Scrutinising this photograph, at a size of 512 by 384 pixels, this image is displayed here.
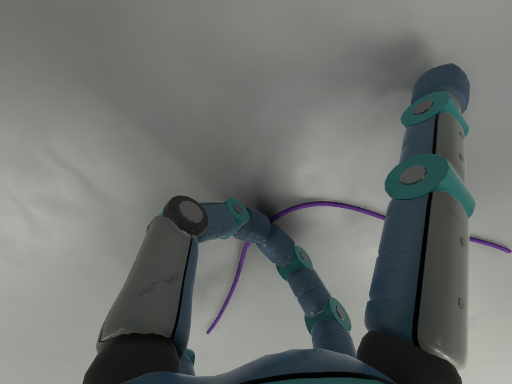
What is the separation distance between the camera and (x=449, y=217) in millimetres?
47

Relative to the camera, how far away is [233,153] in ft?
0.353

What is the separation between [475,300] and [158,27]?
250 mm

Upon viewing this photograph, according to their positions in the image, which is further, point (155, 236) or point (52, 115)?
point (52, 115)

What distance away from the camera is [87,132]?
0.102 meters

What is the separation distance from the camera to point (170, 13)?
81mm

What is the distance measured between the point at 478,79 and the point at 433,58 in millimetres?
22

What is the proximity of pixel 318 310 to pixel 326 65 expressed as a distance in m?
0.103

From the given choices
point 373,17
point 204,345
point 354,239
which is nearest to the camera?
point 373,17

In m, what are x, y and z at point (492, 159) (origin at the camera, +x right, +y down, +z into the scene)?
(0.114, -0.016, 0.109)

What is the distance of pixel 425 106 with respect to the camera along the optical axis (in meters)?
0.070

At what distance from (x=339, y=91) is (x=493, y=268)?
158mm

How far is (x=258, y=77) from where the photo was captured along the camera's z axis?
0.301 ft

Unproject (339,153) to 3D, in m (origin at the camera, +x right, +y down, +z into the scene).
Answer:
(0.040, -0.018, 0.108)

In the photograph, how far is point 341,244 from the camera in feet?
0.446

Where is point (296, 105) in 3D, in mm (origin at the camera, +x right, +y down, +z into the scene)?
(17, -37, 97)

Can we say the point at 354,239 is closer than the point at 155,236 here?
No

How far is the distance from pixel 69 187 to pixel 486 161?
0.208 meters

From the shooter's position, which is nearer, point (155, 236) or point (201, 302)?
point (155, 236)

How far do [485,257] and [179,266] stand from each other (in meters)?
0.185

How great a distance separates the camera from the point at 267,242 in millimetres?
110

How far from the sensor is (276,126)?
3.99 inches

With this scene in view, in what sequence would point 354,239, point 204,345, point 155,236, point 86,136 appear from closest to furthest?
point 155,236 → point 86,136 → point 354,239 → point 204,345
